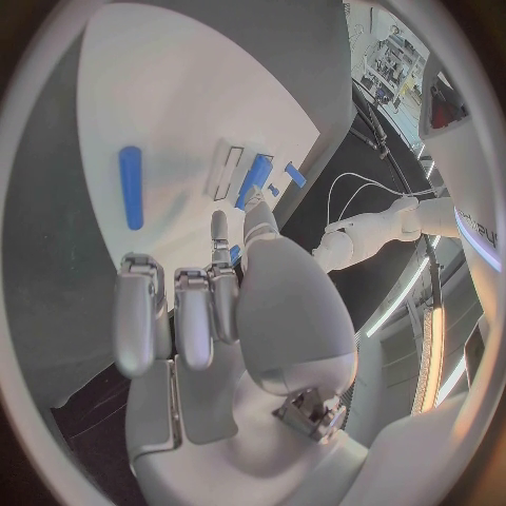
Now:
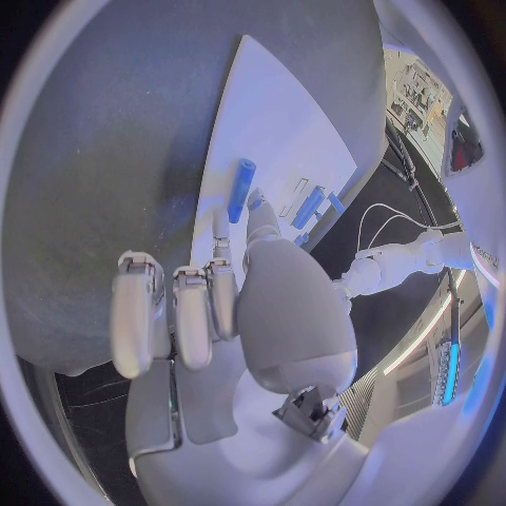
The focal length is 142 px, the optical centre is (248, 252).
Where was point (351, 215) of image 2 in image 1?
[319, 188]
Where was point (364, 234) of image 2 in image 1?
[333, 205]
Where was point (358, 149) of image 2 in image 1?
[319, 112]
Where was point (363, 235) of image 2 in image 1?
[332, 206]
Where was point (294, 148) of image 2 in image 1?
[214, 107]
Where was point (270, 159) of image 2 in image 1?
[177, 129]
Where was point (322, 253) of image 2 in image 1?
[291, 230]
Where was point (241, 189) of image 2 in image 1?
[131, 179]
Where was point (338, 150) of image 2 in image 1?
[290, 110]
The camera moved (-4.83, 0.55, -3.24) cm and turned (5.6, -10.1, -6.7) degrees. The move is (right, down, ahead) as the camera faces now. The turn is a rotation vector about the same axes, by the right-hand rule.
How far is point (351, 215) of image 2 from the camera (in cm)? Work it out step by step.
Match in image 1: (319, 188)
Lens distortion: too large to triangulate
Depth by eye ≈ 65.9 cm
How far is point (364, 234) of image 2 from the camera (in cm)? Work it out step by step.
Match in image 1: (333, 205)
Lens distortion: too large to triangulate
Depth by eye ≈ 61.7 cm
